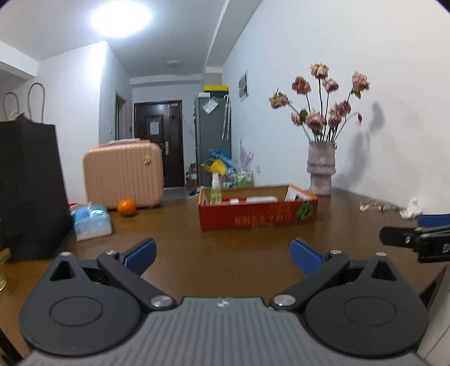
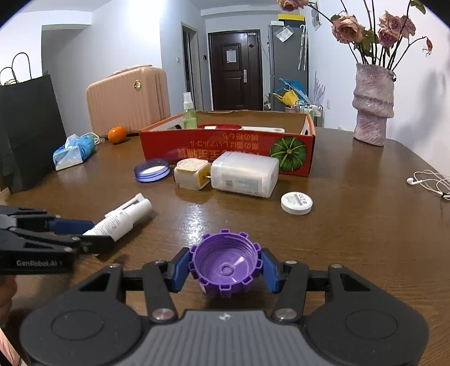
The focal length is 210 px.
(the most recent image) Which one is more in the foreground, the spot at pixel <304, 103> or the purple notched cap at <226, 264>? purple notched cap at <226, 264>
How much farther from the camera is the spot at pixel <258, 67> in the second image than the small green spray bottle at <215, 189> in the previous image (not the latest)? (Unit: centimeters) 322.1
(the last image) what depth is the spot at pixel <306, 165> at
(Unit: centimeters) 30.8
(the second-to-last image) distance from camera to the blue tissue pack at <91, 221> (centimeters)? 45.6
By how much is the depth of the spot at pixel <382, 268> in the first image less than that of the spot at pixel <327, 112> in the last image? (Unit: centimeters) 155.1
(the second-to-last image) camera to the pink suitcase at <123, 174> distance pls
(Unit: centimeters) 67.8
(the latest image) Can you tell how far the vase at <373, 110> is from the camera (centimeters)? 42.3
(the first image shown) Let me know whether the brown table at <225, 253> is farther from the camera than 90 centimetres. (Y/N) N
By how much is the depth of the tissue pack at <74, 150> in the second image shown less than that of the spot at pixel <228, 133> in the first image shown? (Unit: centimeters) 284.5
